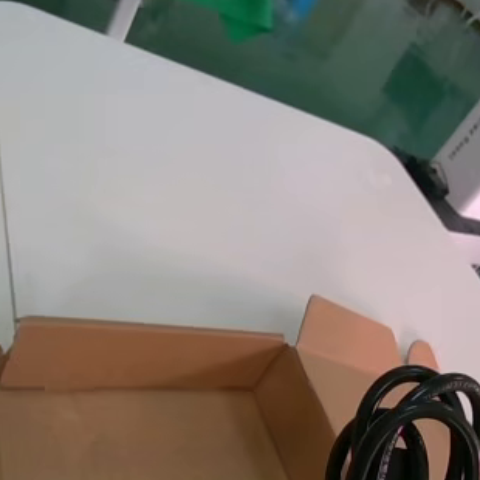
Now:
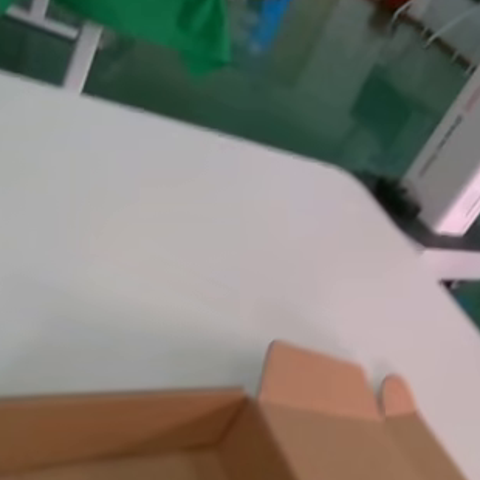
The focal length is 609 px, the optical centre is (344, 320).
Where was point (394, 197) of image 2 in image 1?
[424, 176]
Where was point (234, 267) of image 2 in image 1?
[274, 225]
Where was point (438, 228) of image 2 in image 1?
[464, 212]
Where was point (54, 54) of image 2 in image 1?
[97, 8]
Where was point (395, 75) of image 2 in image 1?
[432, 55]
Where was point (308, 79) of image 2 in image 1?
[345, 53]
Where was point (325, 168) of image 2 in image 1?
[363, 138]
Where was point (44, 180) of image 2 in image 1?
[98, 125]
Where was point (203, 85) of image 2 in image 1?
[240, 51]
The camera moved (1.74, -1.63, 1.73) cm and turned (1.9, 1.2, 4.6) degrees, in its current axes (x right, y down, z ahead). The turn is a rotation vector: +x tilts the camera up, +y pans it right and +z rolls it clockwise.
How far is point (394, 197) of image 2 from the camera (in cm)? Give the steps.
Same point in image 1: (424, 176)
Lens distortion: small
Without the rotation = (424, 176) rotated by (-1.9, -1.2, -4.6) degrees = (400, 192)
Shift in x = 400 - 394 = 6 px, too small to triangulate
Depth ≈ 214.8 cm
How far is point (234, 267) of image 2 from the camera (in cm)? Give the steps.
Same point in image 1: (274, 225)
Lens distortion: small
Without the rotation = (274, 225) rotated by (-1.9, -1.2, -4.6) degrees = (255, 252)
Shift in x = 255 - 234 = 21 px
Pixels from centre = 255 - 344 = -89 px
Depth = (focal length * move right - pixels from centre * move ahead) / shift = (609 * 1.74 - (-89) * 1.73) / 21 = (1059.66 - (-153.97)) / 21 = 1213.63 / 21 = 57.8 cm
